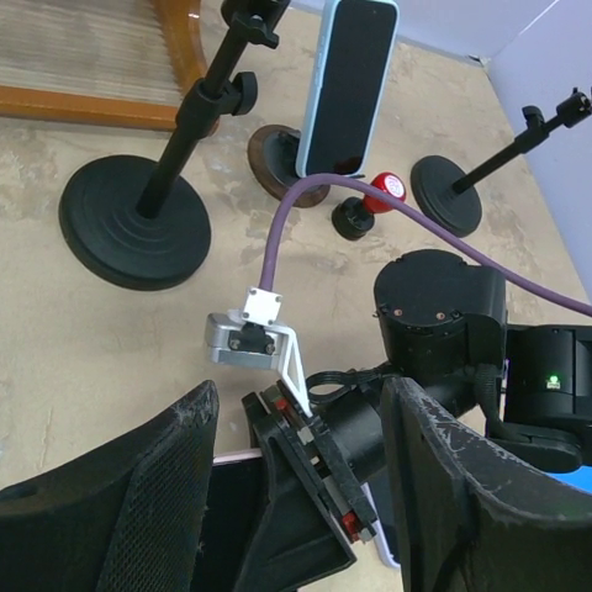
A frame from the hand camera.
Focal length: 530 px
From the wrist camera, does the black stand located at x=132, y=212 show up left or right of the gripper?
Left
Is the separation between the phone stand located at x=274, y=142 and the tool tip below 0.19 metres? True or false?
False
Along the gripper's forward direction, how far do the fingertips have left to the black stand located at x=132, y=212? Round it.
Roughly 0.23 metres
